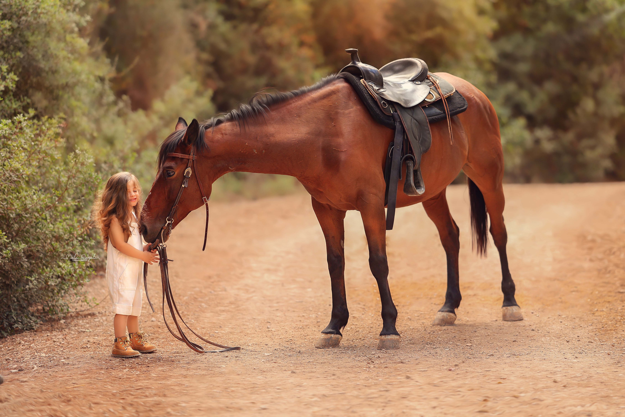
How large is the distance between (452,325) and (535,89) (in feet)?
120

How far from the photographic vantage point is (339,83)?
28.3 feet

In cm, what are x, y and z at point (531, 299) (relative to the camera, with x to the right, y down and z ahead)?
(235, 97, 1186)

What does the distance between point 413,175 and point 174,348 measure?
2.31 meters

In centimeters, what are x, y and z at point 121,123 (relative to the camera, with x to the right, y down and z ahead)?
(-343, -153, 1983)

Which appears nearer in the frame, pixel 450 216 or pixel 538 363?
pixel 538 363

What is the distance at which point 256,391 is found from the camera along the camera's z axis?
6.41m

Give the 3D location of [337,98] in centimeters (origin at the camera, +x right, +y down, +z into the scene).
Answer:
(19, -84, 839)

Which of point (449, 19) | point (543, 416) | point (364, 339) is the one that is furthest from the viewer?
point (449, 19)

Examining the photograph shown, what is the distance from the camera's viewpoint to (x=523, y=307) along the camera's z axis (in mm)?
11227

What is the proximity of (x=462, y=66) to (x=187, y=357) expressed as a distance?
3376cm

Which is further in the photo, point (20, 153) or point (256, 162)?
point (20, 153)

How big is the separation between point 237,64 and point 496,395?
101 ft

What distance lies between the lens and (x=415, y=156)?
850 cm

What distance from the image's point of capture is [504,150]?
133ft

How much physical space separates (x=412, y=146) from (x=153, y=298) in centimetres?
509

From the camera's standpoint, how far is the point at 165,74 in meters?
27.6

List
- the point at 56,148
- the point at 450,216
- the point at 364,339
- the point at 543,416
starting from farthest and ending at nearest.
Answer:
the point at 56,148 > the point at 450,216 > the point at 364,339 > the point at 543,416

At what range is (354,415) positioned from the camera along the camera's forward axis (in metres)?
5.64

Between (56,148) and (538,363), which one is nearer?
(538,363)

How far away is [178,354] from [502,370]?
8.47 feet

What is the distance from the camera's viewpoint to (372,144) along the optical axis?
27.4 ft

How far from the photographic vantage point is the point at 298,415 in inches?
222
